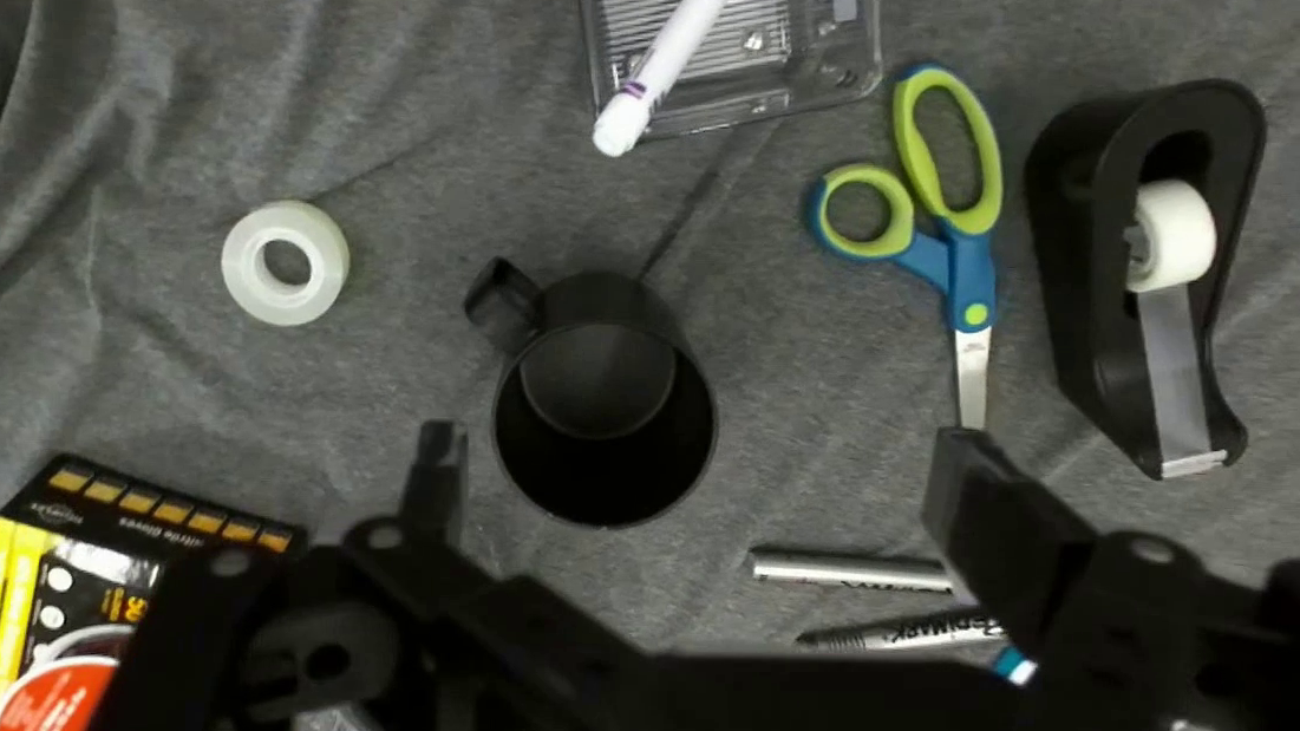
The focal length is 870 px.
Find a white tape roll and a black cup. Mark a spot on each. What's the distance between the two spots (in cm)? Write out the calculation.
White tape roll: pixel (294, 222), depth ~ 38.4 cm
Black cup: pixel (605, 411), depth ~ 40.5 cm
Gap across the image ~ 16.3 cm
Depth gap = 40.5 - 38.4 = 2.1 cm
Total distance = sqrt(gap across the image**2 + depth gap**2) = sqrt(16.3**2 + 2.1**2) = 16.4 cm
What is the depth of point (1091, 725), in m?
0.076
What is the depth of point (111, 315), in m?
0.411
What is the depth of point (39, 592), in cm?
39.5
